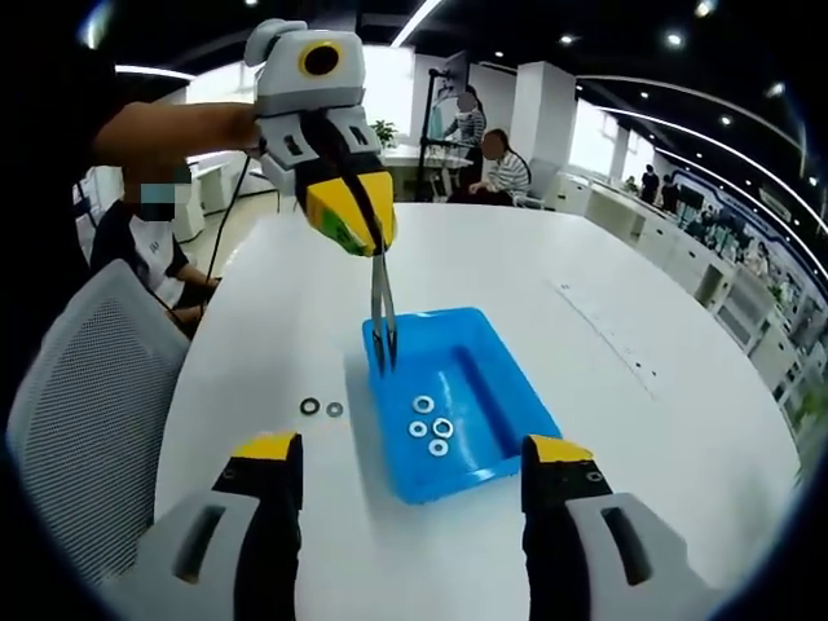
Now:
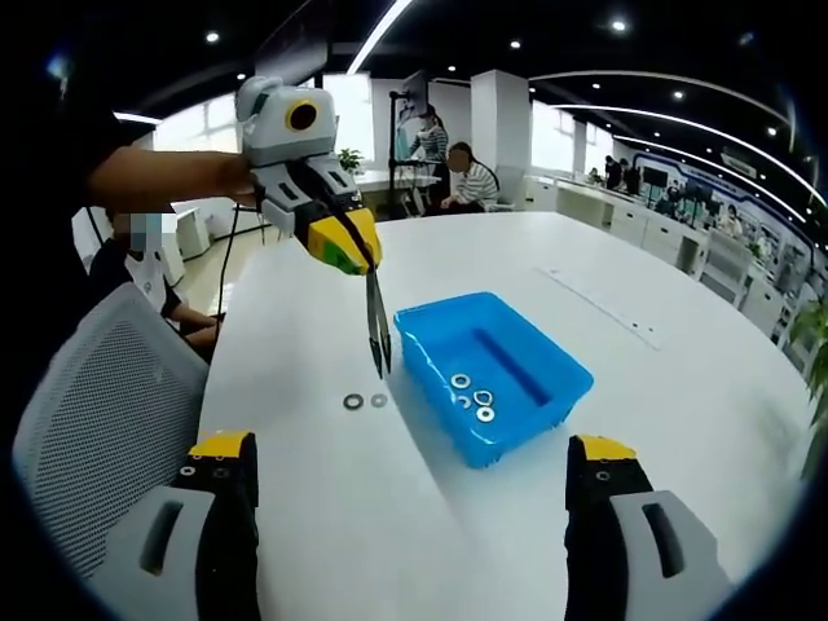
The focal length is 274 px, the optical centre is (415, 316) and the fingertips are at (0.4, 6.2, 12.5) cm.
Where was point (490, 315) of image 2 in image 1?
[474, 334]
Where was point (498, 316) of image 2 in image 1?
[481, 337]
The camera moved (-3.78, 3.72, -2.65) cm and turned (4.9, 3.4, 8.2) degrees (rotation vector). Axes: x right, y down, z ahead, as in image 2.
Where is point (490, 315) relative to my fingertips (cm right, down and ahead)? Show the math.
In image 1: (474, 334)
Lens distortion: small
With the camera's turn undone = (474, 334) rotated by (-4.9, -3.4, -8.2) degrees = (461, 350)
Shift in y = 350 - 315 = 35 px
Pixels from centre = 350 - 316 = 34 px
Depth = (focal length × move down - pixels from centre × move ahead) / shift = (274 × 3.72 - 34 × (-2.65)) / 35 = (1019.28 - (-90.1)) / 35 = 1109.38 / 35 = 31.7 cm
Right of the camera ≈ 9.0 cm
Down from the camera ≈ -0.1 cm
Offset = (right, down, depth) - fingertips = (9.0, -0.1, 31.7) - (0.4, 6.2, 12.5) = (8.6, -6.3, 19.2) cm
Between the fingers? no
